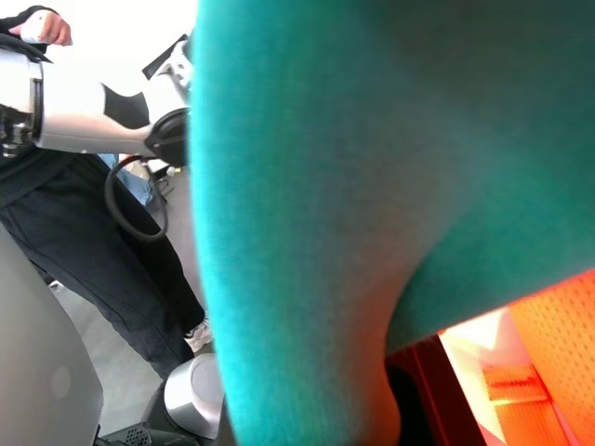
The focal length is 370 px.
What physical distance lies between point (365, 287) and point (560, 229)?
33mm

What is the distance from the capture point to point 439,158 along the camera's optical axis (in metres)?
0.052

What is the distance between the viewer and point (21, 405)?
17.1 cm

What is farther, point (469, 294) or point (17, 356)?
point (17, 356)

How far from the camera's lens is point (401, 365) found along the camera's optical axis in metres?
0.063

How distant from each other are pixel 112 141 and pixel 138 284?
634 millimetres

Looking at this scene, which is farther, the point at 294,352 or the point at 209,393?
the point at 209,393

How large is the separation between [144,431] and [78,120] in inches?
10.30

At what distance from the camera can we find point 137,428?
1.041ft

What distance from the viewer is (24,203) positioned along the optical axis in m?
0.669

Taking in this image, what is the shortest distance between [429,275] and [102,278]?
34.32 inches

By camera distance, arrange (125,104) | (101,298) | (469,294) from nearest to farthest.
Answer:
1. (469,294)
2. (125,104)
3. (101,298)

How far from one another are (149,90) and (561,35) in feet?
1.032

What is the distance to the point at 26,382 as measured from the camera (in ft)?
0.578

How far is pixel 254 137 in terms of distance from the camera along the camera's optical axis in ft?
0.143

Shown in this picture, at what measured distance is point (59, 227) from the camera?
28.56 inches

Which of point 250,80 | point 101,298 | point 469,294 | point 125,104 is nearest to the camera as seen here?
point 250,80

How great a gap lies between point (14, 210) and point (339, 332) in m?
0.804

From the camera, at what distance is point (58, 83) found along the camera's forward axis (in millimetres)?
270

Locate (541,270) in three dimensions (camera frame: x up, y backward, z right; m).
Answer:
(-0.008, -0.060, 0.041)

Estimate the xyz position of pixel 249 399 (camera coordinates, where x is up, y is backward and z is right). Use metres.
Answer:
(-0.024, -0.049, -0.006)

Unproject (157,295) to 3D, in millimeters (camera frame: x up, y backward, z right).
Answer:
(-179, -892, -329)

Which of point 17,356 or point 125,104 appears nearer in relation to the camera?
point 17,356
